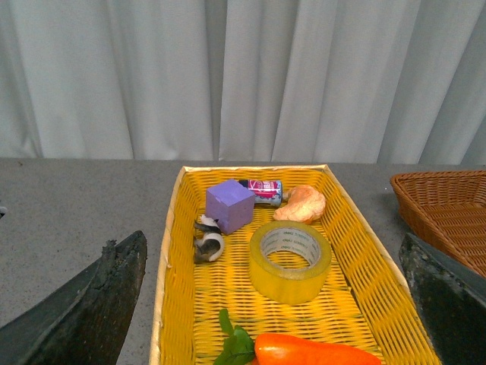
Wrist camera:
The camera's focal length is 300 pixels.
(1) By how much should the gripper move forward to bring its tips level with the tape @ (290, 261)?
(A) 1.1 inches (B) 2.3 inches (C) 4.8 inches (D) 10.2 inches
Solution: (D)
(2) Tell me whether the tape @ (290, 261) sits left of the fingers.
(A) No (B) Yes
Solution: (A)
